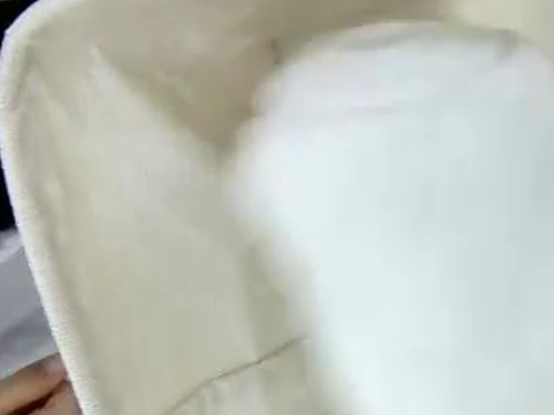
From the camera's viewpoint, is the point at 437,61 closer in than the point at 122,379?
yep

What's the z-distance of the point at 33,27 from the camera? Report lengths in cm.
16.4

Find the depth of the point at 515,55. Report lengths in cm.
17.6

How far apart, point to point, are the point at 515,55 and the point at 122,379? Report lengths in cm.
15.0

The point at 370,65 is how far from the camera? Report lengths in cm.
18.3

